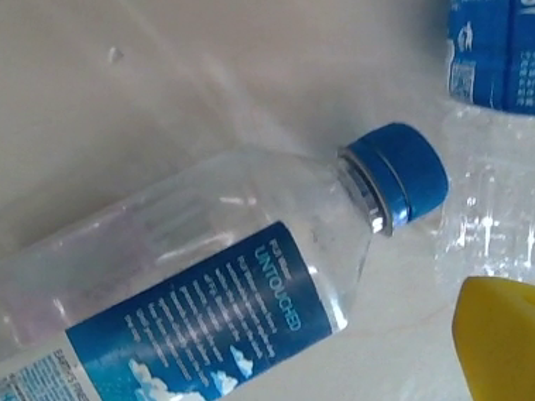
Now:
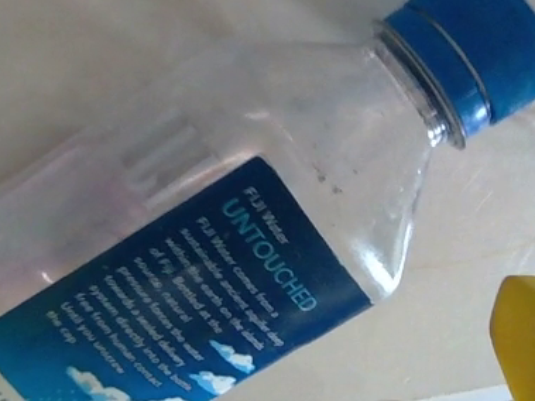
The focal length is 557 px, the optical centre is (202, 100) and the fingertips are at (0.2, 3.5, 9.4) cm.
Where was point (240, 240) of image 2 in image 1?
[262, 275]
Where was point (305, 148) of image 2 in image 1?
[306, 220]
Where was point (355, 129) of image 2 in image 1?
[331, 212]
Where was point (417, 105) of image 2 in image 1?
[366, 203]
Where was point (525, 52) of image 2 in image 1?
[431, 178]
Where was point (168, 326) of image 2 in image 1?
[205, 333]
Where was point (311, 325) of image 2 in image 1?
[294, 343]
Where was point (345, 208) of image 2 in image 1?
[326, 261]
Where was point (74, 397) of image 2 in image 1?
[128, 384]
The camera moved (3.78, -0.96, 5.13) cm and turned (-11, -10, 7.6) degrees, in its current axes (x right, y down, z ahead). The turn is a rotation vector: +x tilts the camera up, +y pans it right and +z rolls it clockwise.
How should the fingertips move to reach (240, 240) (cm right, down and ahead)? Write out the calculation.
In image 1: (262, 275)
Lens distortion: small
Without the rotation = (262, 275) rotated by (11, 10, -7.6) degrees = (375, 151)
Disparity in x = 375 - 240 = 135 px
Pixels from centre = 375 - 202 = 173 px
Depth = (focal length × move right - pixels from centre × move ahead) / disparity = (557 × 3.78 - 173 × 5.13) / 135 = (2105.46 - 887.49) / 135 = 1217.97 / 135 = 9.0 cm
Right of the camera = (x - centre x) × depth / focal length = (240 - 202) × 9.0 / 557 = 0.6 cm
Down from the camera = (y - centre y) × depth / focal length = (240 - 100) × 9.0 / 557 = 2.3 cm
Offset = (right, down, depth) - fingertips = (0.6, 2.3, 9.0) - (0.2, 3.5, 9.4) = (0.4, -1.2, -0.4) cm
If I closed now, would that point be between the fingertips? maybe
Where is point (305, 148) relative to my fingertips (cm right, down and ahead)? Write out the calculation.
In image 1: (306, 220)
Lens distortion: small
Without the rotation = (306, 220) rotated by (11, 10, -7.6) degrees = (416, 93)
Disparity in x = 416 - 305 = 111 px
Pixels from centre = 416 - 202 = 214 px
Depth = (focal length × move right - pixels from centre × move ahead) / disparity = (557 × 3.78 - 214 × 5.13) / 111 = (2105.46 - 1097.82) / 111 = 1007.64 / 111 = 9.1 cm
Right of the camera = (x - centre x) × depth / focal length = (305 - 202) × 9.1 / 557 = 1.7 cm
Down from the camera = (y - centre y) × depth / focal length = (148 - 100) × 9.1 / 557 = 0.8 cm
Offset = (right, down, depth) - fingertips = (1.7, 0.8, 9.1) - (0.2, 3.5, 9.4) = (1.5, -2.7, -0.3) cm
If I closed now, would that point be between the fingertips? no
